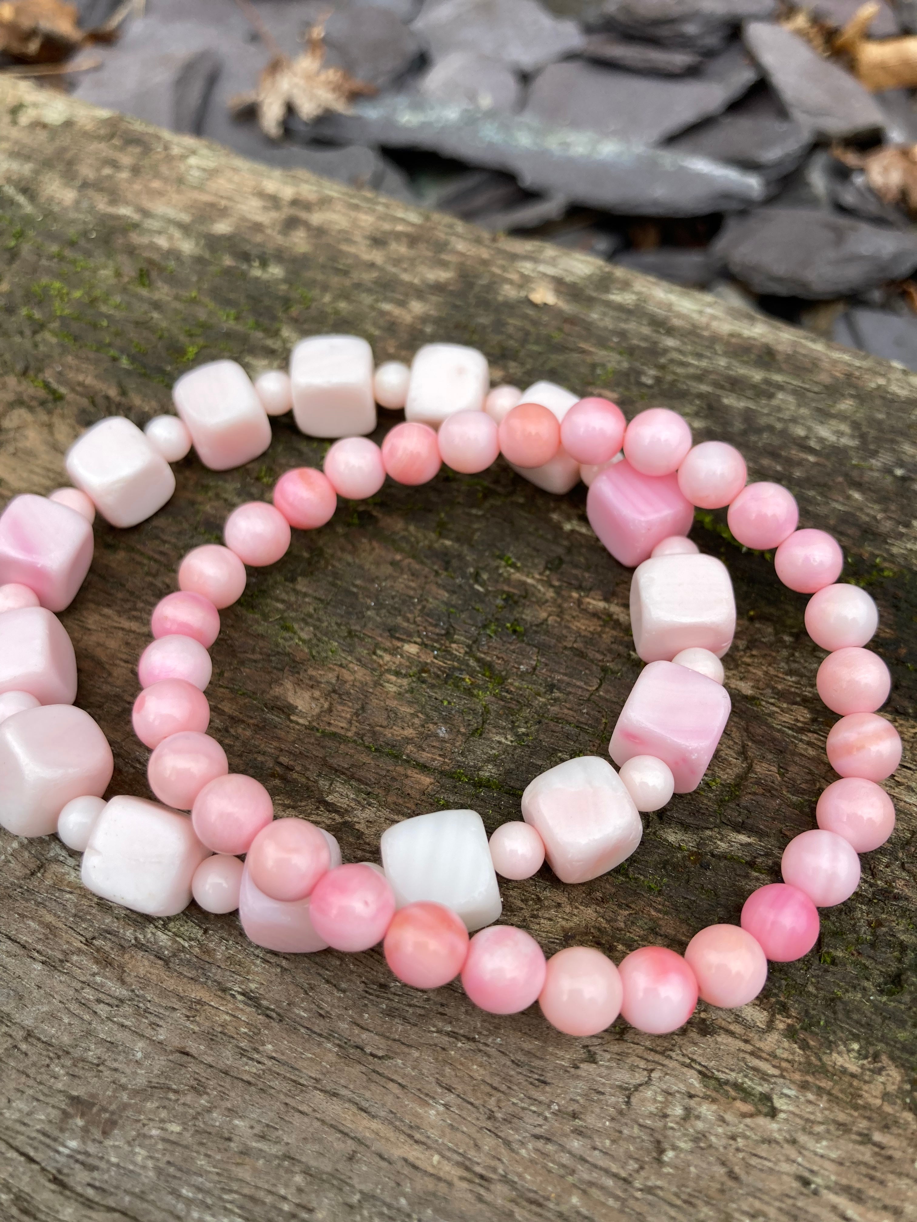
> Estimate how far from the lens the white cube bead seen at [142, 857] is.
The camera is 11.3 centimetres from the white cube bead seen at [142, 857].
> Estimate how far from the lens the pale pink bead seen at [657, 990] is.
The camera is 10.8 centimetres from the pale pink bead seen at [657, 990].
> Estimate how far from the lens the glossy polished bead seen at [582, 818] is.
The camera is 11.4 centimetres from the glossy polished bead seen at [582, 818].
> Estimate how far from the lens the pink cube bead seen at [673, 721] is.
The camera is 11.7 centimetres from the pink cube bead seen at [673, 721].
> Estimate how far from the lens the round pink bead seen at [352, 907] is.
The camera is 10.7 centimetres from the round pink bead seen at [352, 907].
